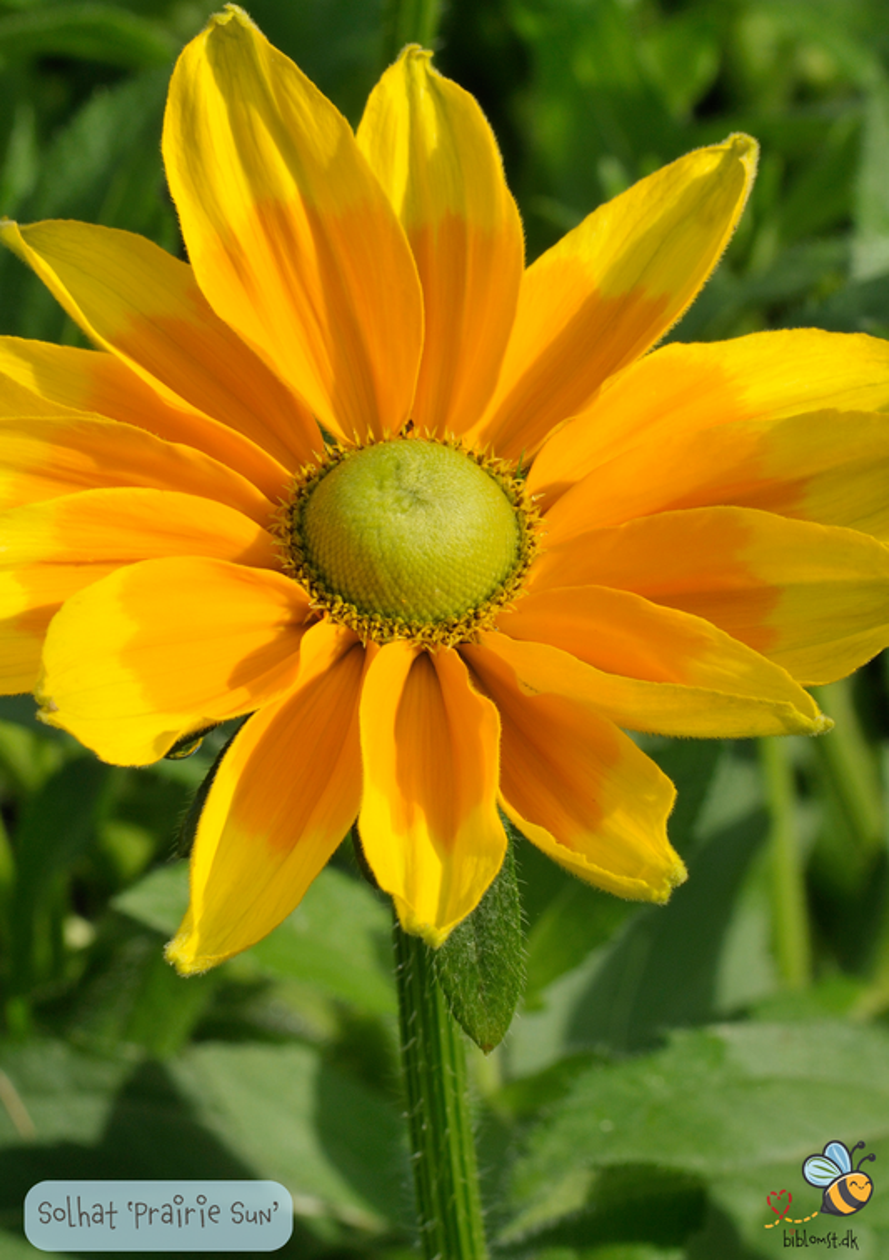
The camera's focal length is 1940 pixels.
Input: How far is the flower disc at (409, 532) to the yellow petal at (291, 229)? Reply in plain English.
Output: That's roughly 37 millimeters.
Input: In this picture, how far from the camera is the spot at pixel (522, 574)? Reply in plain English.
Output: Roughly 208 millimeters.
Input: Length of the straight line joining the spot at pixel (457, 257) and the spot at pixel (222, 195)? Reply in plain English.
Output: Somewhere around 26 millimeters.
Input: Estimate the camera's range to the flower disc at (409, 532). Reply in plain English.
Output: Maybe 201 millimeters.
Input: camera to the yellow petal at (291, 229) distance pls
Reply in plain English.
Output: The camera is 209 millimeters from the yellow petal at (291, 229).
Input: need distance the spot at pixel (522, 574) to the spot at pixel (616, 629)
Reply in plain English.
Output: ~17 millimeters
